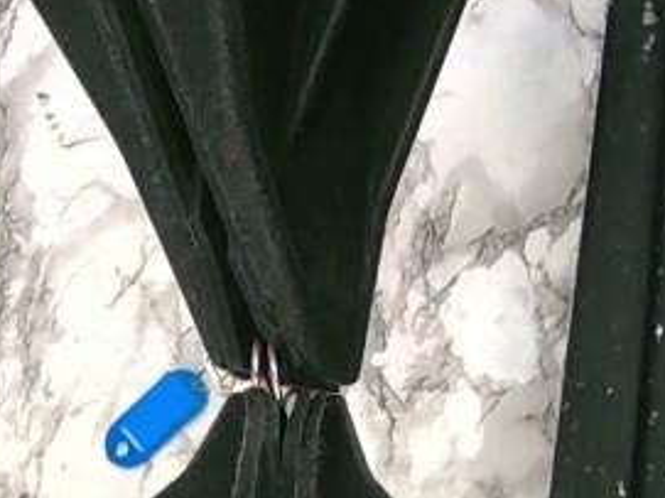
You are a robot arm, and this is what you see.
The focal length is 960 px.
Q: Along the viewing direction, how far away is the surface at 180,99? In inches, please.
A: Maybe 5.2in.
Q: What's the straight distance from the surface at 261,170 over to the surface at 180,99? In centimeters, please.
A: Around 1.5cm, point to point.
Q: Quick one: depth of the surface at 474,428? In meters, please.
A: Maybe 0.367m.
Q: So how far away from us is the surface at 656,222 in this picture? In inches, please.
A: About 15.9in.
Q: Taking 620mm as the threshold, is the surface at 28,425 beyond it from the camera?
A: no
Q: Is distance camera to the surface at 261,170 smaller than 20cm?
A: yes
